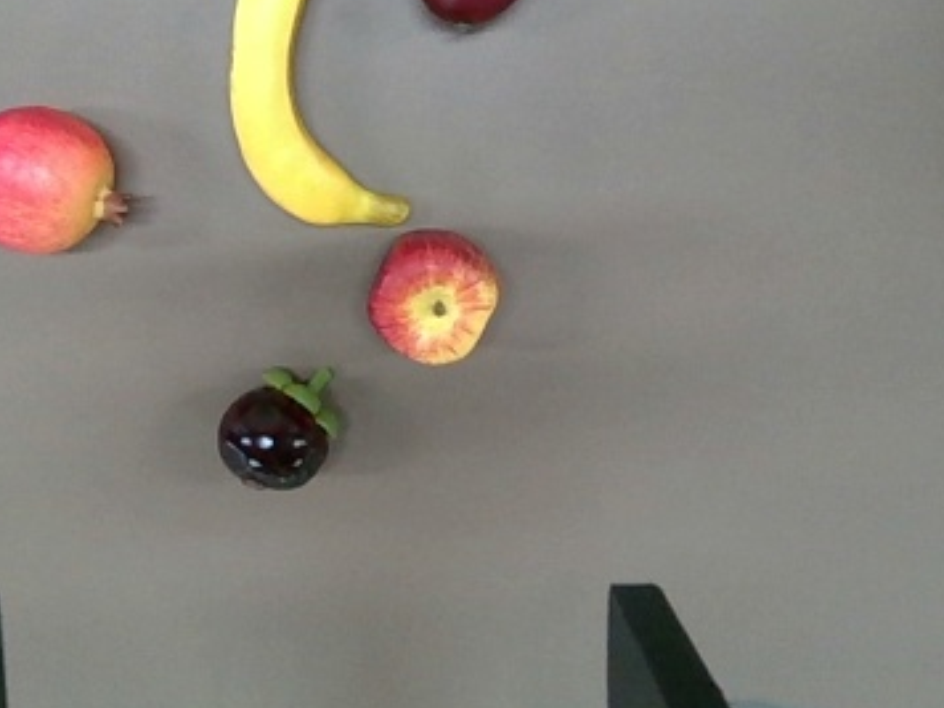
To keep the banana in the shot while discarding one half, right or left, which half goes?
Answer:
right
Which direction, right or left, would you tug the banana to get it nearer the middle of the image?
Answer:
right
